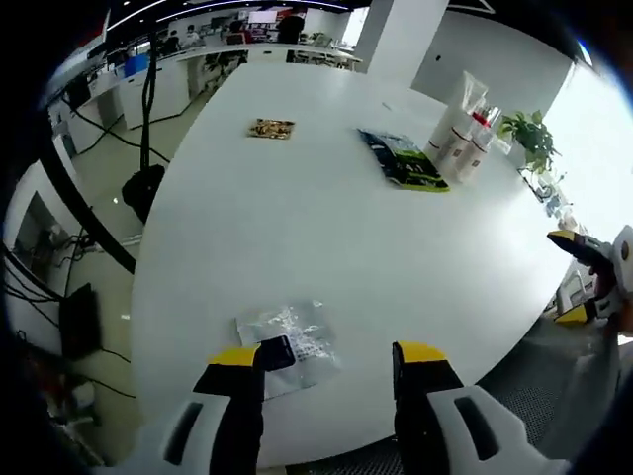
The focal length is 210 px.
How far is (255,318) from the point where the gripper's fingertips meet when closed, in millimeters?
48

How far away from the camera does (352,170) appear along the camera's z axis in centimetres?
24.5

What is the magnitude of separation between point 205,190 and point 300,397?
0.673 feet

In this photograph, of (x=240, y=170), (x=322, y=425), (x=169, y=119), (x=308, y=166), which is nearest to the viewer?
(x=322, y=425)

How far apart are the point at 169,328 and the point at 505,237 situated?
1.515 ft

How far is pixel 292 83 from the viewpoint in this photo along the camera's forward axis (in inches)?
16.93

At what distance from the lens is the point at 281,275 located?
0.157m

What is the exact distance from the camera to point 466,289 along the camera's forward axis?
0.188m

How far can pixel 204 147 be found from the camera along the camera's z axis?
8.72 inches

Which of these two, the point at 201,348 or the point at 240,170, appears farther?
the point at 240,170

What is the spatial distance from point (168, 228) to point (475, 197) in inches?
17.53

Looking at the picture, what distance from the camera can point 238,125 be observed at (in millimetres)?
264

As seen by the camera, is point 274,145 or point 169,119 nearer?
point 274,145

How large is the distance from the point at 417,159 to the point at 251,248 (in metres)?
0.291

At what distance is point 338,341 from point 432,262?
127 millimetres

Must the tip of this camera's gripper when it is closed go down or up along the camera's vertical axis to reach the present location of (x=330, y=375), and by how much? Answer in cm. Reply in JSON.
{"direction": "down", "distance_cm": 3.6}

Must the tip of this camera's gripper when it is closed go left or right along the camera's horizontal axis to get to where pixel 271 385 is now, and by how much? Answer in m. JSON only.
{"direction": "left", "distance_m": 0.033}

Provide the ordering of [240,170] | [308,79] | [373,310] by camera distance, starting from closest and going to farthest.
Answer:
[373,310] < [240,170] < [308,79]

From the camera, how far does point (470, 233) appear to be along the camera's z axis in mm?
239

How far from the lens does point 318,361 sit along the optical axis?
0.425 feet

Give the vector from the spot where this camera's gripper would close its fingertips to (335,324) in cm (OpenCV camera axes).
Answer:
(1.0, 0.4, 2.2)

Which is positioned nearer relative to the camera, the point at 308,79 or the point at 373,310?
the point at 373,310

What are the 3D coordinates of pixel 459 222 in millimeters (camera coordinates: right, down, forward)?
(184, -38, 245)

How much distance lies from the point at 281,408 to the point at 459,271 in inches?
8.49

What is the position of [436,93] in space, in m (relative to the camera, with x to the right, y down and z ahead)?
(1.695, -2.388, 2.193)

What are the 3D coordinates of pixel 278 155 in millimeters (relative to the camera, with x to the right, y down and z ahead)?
(-58, -115, 234)

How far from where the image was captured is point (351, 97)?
1.409ft
